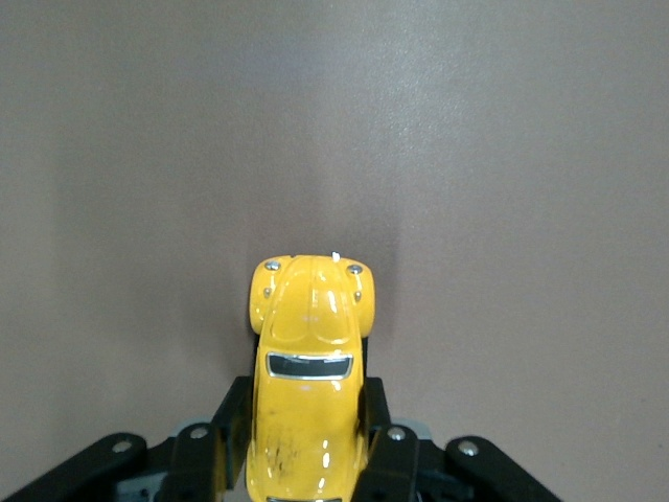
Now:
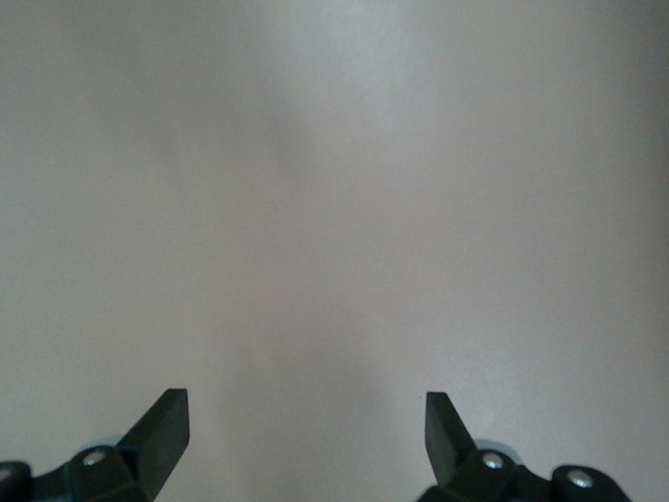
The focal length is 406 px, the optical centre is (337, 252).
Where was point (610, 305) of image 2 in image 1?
out of view
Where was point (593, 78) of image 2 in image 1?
out of view
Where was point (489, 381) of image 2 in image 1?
out of view
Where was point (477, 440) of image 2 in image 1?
on the gripper
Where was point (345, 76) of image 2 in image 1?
[625, 260]
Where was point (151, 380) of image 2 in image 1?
out of view
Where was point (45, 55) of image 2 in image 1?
out of view
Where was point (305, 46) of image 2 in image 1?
[577, 180]
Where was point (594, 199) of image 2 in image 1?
out of view
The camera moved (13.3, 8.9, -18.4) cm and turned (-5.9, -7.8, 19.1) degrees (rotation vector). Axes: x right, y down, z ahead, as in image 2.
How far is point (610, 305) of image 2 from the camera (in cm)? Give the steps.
Match in image 1: out of view, so can't triangulate
Estimated depth ≈ 35.6 cm
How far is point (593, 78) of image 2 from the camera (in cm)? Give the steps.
Match in image 1: out of view, so can't triangulate
Estimated depth ≈ 33.4 cm
